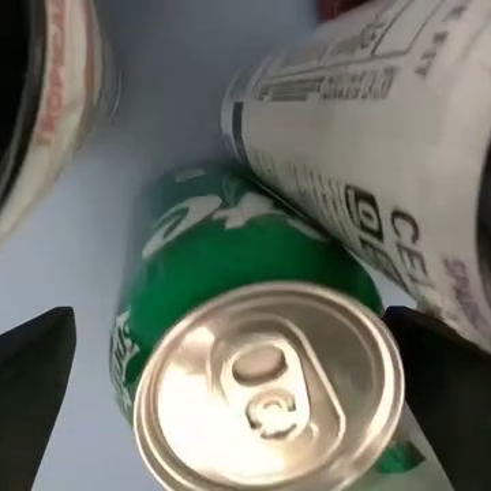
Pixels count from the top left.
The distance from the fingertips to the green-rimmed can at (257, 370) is 0.025 metres.
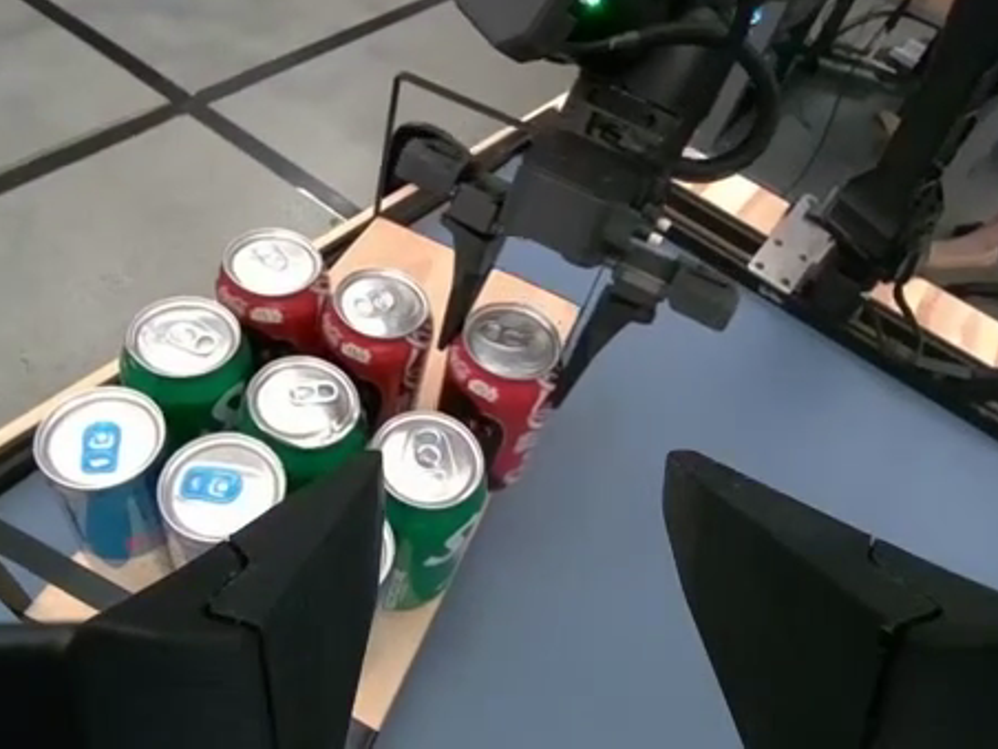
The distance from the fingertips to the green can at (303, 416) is 0.251 metres.
